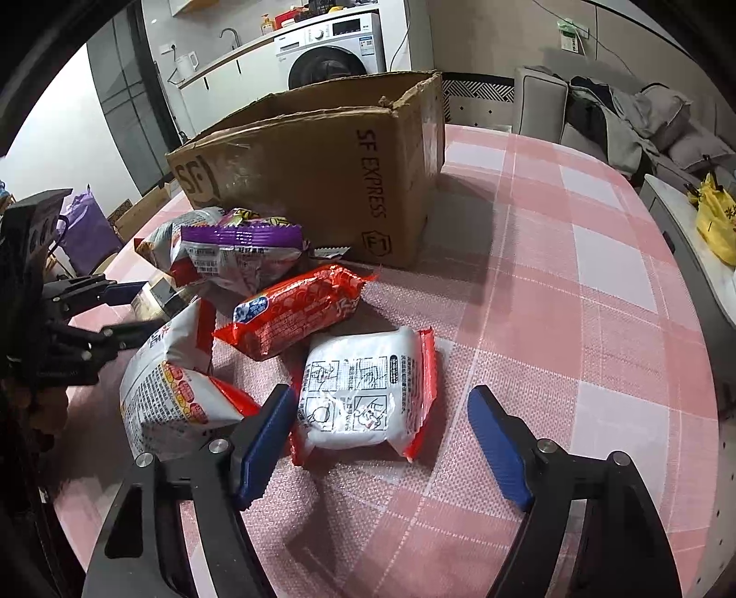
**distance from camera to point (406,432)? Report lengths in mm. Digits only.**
105

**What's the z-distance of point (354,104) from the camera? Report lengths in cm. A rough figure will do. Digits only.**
27

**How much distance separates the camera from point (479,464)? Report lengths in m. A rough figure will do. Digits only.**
0.13

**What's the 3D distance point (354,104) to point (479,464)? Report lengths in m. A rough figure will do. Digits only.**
0.37

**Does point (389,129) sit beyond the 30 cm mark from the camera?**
no

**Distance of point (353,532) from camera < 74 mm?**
no

